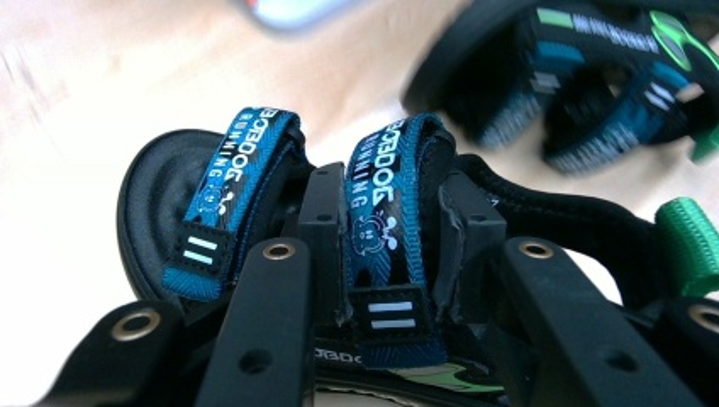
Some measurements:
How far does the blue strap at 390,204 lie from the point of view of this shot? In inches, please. 3.2 inches.
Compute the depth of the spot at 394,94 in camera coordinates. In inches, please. 9.2 inches.
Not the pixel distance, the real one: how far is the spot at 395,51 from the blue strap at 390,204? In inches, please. 7.8 inches.
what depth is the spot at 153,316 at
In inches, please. 2.4 inches.
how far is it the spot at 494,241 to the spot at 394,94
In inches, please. 6.8 inches.
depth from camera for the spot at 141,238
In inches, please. 4.7 inches.
